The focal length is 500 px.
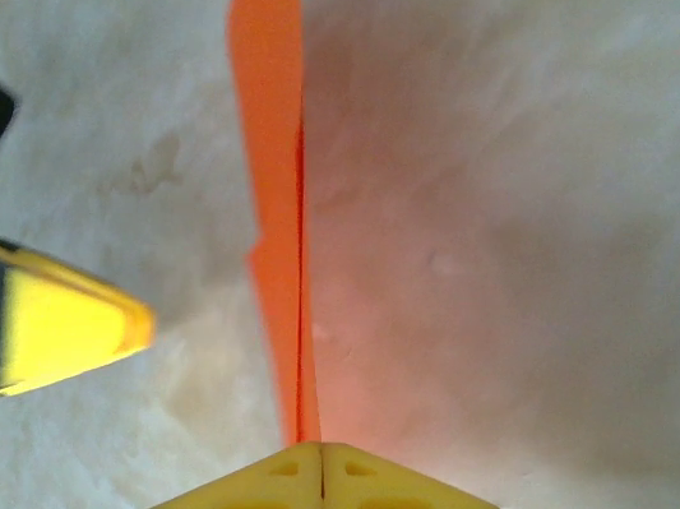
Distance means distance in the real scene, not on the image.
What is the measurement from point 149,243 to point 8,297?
10.2 centimetres

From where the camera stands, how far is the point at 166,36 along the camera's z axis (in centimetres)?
25.2

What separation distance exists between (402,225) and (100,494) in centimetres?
21.2

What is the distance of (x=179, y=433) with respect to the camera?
0.704ft

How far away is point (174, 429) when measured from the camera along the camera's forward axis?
217 millimetres

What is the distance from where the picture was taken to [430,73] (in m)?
0.164

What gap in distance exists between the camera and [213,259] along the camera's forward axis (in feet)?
0.702

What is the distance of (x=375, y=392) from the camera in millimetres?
161

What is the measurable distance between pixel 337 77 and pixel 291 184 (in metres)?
0.042

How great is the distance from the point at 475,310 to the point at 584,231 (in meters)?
0.036

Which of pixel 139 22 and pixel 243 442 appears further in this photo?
pixel 139 22

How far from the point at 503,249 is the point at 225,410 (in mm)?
127

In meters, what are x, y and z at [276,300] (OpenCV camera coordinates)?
(-0.025, 0.018, 0.192)

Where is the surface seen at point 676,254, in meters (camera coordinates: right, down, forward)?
(0.079, 0.000, 0.120)

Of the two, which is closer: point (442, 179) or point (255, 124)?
point (442, 179)

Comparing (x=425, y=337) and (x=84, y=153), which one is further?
(x=84, y=153)

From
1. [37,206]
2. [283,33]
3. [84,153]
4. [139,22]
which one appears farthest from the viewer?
[37,206]

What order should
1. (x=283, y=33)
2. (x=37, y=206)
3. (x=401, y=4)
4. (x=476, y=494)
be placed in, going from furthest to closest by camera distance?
1. (x=37, y=206)
2. (x=283, y=33)
3. (x=401, y=4)
4. (x=476, y=494)

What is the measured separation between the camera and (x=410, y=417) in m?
0.154

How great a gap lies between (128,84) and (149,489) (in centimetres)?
20.7

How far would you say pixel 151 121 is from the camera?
25.1 centimetres

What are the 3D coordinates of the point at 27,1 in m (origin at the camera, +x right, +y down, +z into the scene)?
(-0.227, -0.183, 0.359)

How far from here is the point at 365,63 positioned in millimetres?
179
